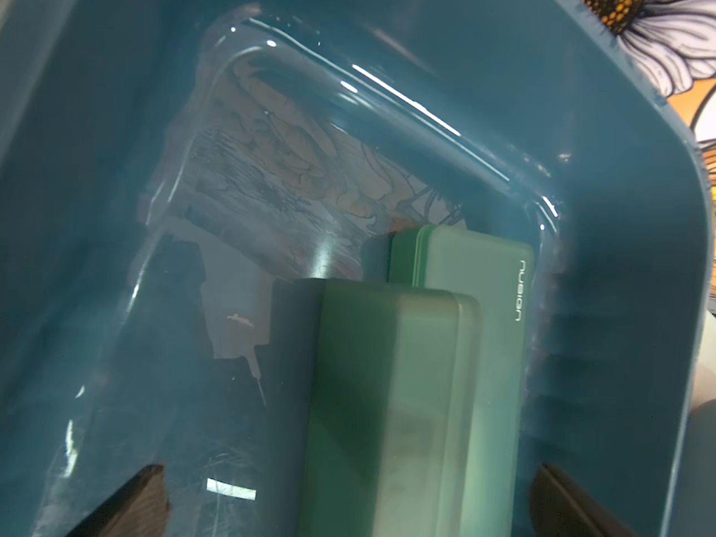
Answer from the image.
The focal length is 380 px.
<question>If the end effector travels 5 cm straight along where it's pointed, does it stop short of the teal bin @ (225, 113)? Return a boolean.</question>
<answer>True</answer>
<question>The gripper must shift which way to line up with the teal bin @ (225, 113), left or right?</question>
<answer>Left.</answer>
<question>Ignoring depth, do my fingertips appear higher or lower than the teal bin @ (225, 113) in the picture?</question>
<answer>Lower.</answer>
